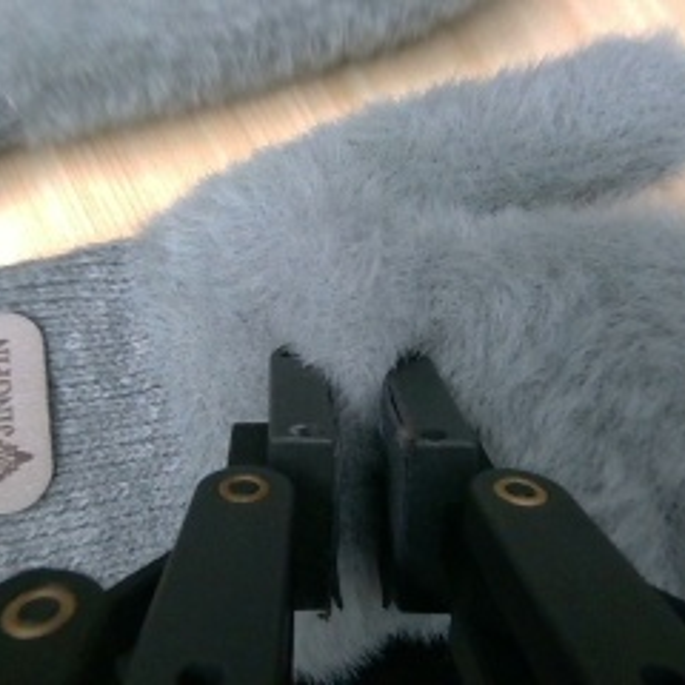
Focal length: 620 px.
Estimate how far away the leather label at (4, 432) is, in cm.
10.5
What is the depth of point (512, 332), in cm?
8.9
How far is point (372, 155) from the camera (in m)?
0.100
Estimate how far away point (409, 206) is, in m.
0.096
